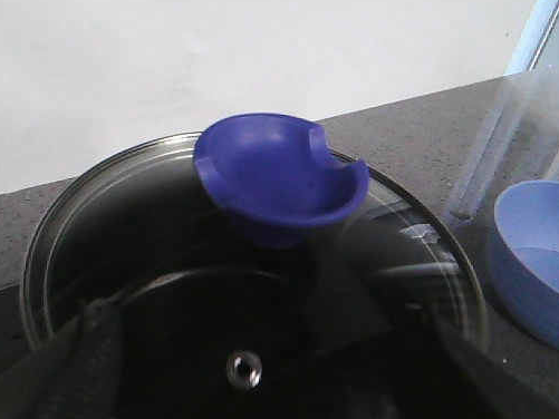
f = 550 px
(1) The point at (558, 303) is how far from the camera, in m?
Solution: About 0.349 meters
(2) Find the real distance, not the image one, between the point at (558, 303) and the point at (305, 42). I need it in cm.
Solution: About 30.8 centimeters
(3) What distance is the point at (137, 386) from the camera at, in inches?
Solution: About 6.2 inches
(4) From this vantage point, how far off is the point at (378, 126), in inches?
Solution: About 24.0 inches
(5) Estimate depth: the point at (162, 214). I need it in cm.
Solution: About 22.1 centimeters
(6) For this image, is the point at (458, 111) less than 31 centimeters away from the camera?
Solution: No
